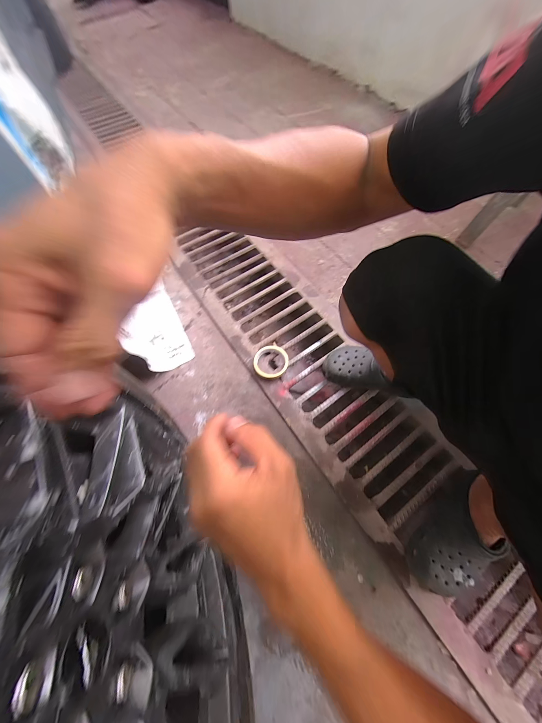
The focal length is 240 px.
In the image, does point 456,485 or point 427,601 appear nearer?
point 427,601

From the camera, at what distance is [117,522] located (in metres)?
0.28

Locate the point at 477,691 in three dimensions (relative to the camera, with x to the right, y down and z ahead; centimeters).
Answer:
(36.1, 57.6, 41.3)

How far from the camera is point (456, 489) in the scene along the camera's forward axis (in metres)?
0.53

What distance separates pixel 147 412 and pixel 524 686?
819mm

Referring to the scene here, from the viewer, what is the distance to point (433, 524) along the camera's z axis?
0.49 metres

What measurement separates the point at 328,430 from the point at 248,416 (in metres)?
0.20

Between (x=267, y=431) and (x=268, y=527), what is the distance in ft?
0.24

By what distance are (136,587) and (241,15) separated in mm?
2947

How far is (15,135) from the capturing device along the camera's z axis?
1.477ft

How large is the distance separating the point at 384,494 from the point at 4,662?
582mm

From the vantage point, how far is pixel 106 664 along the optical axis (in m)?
0.23

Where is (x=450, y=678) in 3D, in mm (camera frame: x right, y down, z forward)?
(321, 566, 422)

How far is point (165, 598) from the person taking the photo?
1.042 feet

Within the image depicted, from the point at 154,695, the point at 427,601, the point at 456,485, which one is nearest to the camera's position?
the point at 154,695

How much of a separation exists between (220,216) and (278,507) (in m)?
0.23

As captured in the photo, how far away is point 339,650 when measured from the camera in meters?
0.16

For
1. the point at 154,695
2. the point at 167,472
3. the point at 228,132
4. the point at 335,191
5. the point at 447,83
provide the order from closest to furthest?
the point at 335,191 → the point at 154,695 → the point at 167,472 → the point at 447,83 → the point at 228,132

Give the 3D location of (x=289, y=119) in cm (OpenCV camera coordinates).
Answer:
(9.4, -125.9, 123.1)

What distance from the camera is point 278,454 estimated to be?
0.661ft

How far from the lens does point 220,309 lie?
2.392ft

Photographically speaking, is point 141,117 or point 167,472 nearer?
point 167,472

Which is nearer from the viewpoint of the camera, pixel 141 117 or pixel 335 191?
pixel 335 191
